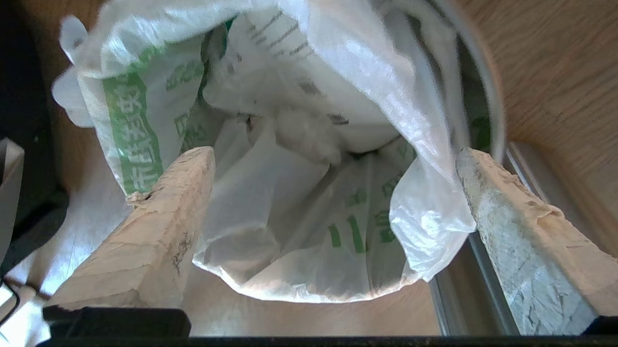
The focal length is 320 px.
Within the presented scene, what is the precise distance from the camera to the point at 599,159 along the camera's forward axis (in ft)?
1.48

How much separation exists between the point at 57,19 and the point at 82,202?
0.38 metres

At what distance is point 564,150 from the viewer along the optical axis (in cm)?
45.0

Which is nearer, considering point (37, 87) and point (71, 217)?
point (37, 87)

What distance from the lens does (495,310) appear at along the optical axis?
0.33 m

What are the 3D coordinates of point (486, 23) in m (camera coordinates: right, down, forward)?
(0.210, -0.177, 0.373)

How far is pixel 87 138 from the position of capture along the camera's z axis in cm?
57.8

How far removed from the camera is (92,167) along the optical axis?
0.63 m

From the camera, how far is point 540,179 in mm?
412

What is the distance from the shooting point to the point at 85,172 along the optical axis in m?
0.64

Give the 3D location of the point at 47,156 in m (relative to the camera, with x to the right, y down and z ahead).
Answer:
(-0.477, -0.032, 0.577)

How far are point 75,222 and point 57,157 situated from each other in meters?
0.19

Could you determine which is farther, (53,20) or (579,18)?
(53,20)

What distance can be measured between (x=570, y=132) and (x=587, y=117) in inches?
0.99

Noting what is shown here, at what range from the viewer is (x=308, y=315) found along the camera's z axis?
29.45 inches

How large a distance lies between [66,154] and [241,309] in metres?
0.52
